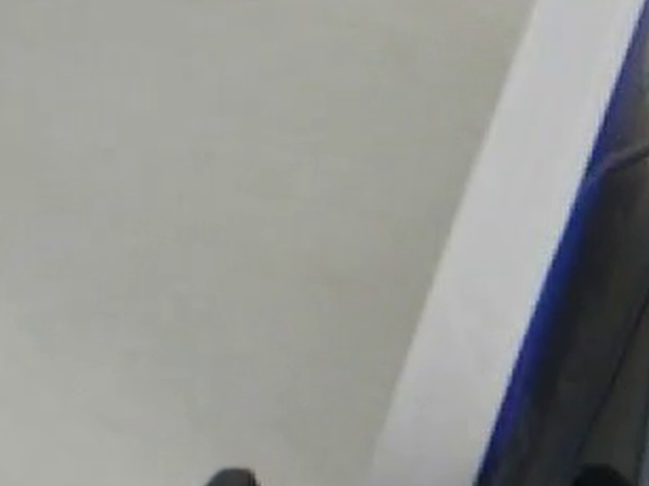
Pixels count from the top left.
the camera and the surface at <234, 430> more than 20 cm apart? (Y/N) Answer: Y.
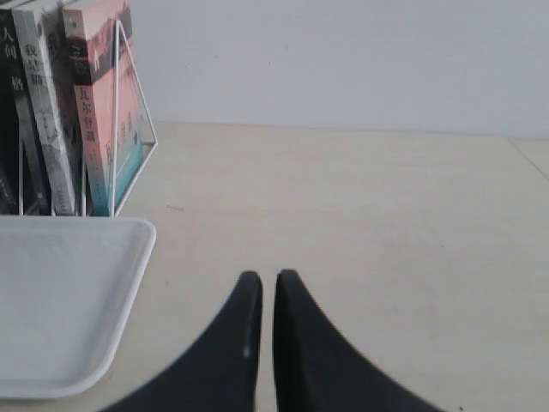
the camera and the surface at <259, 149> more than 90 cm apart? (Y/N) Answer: N.
